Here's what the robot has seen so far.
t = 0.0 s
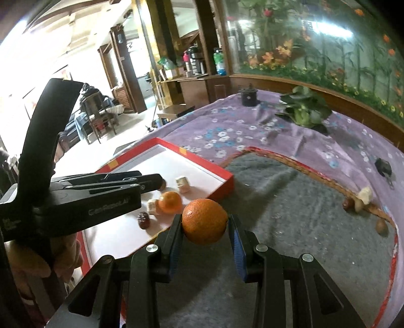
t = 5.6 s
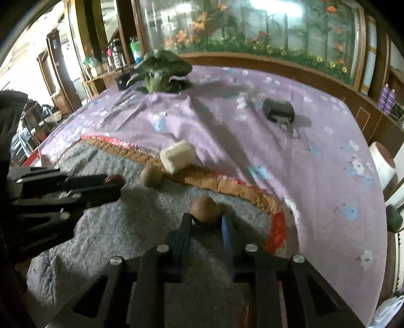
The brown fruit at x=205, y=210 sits 4.5 inches from the camera.
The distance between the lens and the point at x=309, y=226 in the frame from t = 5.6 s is 4.6 inches.
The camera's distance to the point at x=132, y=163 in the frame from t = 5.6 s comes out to 7.0 inches.
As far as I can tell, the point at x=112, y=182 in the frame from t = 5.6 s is 5.4 inches from the camera.
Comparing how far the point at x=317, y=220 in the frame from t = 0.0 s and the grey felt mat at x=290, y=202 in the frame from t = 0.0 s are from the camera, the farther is the grey felt mat at x=290, y=202 in the frame from t = 0.0 s.
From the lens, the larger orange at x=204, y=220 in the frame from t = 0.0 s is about 4.0 inches away.
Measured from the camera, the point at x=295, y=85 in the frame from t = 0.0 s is 36.4 inches away.
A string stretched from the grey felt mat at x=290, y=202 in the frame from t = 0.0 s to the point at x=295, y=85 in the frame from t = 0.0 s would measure 48.2 inches.
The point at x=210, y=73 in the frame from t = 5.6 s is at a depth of 16.3 inches.
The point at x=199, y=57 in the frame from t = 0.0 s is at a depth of 56.2 inches.
